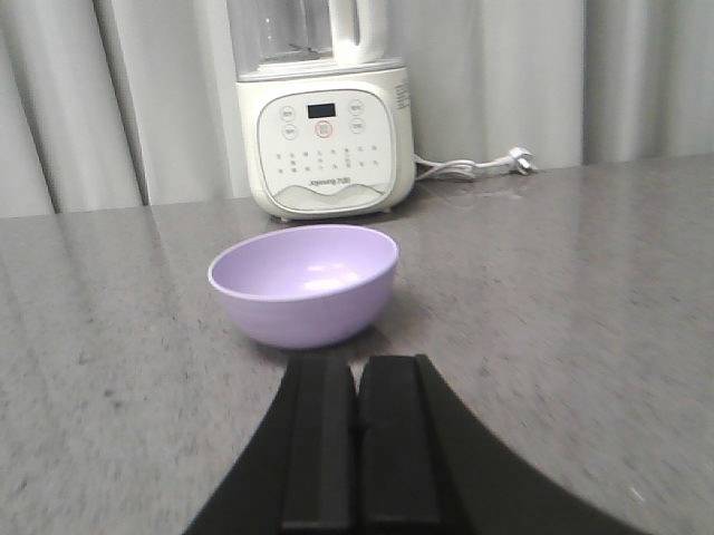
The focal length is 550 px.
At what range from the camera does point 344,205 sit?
24.42 inches

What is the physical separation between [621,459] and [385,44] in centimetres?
48.4

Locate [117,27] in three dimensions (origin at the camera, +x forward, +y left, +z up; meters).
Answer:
(0.728, 0.309, 0.292)

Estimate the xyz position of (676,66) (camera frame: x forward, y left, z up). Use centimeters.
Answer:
(79.7, -46.1, 26.4)

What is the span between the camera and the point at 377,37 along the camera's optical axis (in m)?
0.601

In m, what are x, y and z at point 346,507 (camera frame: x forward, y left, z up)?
(0.070, 0.001, -0.032)

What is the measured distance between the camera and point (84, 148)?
796mm

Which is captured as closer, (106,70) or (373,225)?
(373,225)

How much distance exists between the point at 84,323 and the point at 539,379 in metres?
0.361

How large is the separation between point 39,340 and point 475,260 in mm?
373

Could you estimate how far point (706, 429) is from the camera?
27.7 centimetres

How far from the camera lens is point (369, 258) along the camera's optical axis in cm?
42.7

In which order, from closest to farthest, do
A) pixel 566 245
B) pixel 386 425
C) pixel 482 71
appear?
pixel 386 425 → pixel 566 245 → pixel 482 71

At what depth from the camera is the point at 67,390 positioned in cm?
36.9

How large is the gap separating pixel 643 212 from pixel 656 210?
1.7cm

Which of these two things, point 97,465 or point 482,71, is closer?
point 97,465

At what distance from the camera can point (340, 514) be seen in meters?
0.069

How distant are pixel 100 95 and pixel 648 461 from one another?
2.527 ft

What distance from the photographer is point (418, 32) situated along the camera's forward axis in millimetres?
748

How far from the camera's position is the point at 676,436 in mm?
275

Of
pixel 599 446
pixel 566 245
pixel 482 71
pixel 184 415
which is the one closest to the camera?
pixel 599 446

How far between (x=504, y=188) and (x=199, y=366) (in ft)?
1.575

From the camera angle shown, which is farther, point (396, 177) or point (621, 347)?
point (396, 177)
